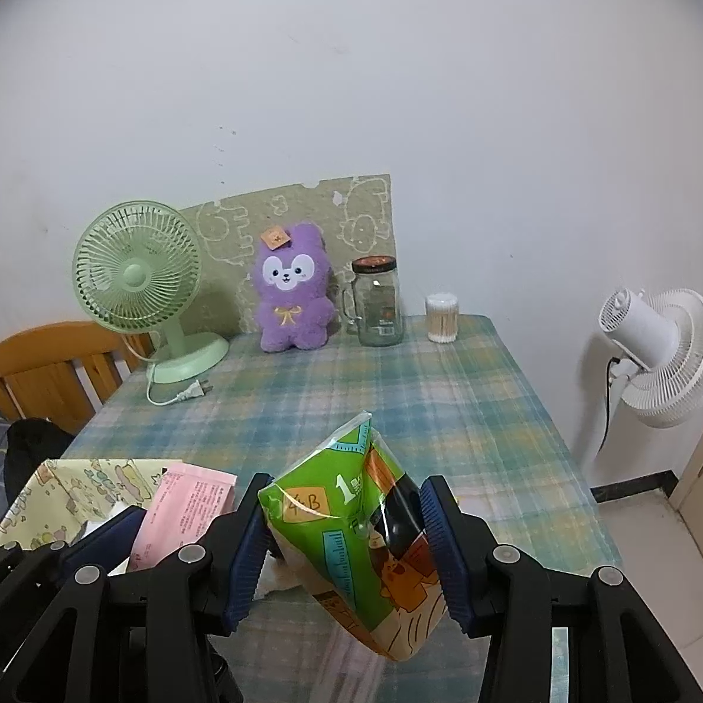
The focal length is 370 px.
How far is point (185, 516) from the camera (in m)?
0.137
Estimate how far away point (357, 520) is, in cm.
10.5
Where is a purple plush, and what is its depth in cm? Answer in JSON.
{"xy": [291, 274], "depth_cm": 58.1}
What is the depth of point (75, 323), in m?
0.696
